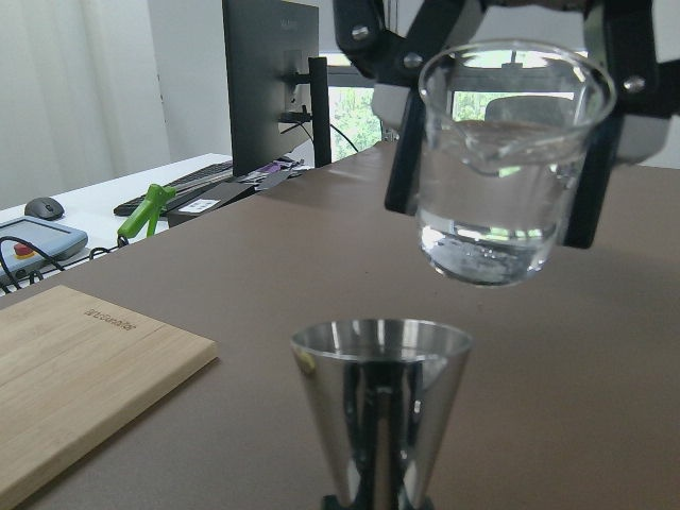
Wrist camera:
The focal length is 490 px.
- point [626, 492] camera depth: 31.7 centimeters
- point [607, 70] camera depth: 13.3 centimeters
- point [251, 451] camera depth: 35.5 centimeters
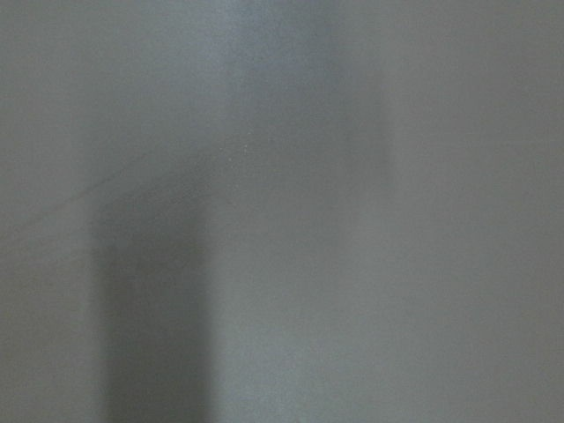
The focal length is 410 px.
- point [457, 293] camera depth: 36.6 centimeters
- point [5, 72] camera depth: 36.9 centimeters
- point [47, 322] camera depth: 35.8 centimeters
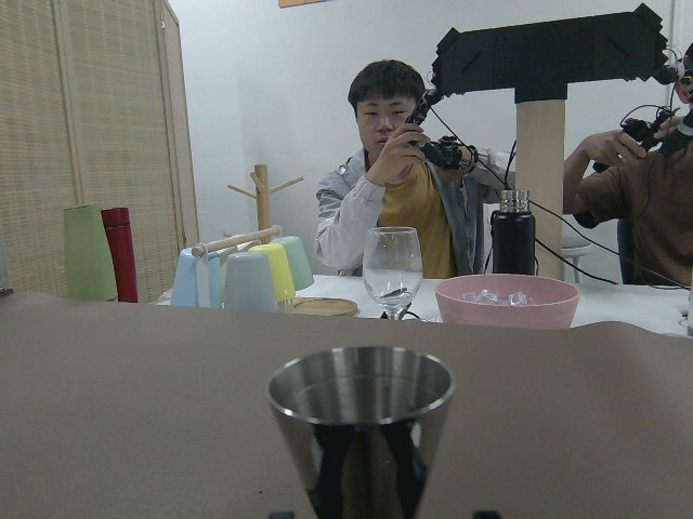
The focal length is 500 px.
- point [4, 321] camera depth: 62.5 centimeters
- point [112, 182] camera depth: 164.6 centimeters
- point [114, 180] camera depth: 165.4 centimeters
